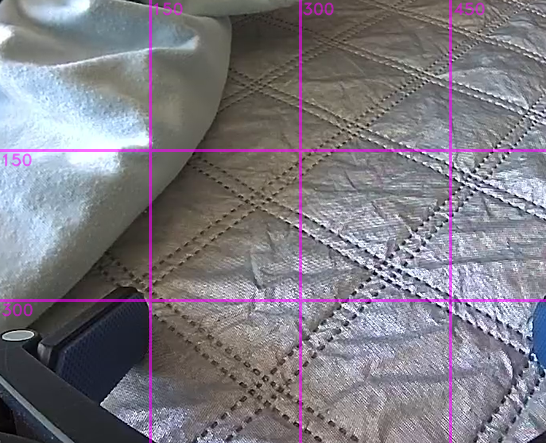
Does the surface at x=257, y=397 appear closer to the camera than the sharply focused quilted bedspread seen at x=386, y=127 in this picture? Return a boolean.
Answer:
True
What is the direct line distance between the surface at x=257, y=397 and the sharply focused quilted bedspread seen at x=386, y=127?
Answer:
They're about 11.8 cm apart.
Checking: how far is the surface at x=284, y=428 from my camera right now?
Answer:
I'd estimate 13.6 cm.
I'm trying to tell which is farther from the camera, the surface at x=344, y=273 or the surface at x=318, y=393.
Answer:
That would be the surface at x=344, y=273.
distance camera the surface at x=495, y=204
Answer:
It's 18.4 cm away.
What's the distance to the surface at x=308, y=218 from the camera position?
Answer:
Maybe 18.7 cm.
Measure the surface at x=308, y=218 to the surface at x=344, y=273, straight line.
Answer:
2.5 cm
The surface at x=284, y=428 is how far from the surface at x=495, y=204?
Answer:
That's roughly 10.1 cm.
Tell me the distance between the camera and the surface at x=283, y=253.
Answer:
I'd estimate 17.6 cm.
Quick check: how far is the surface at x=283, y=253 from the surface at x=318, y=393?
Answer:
roughly 4.8 cm
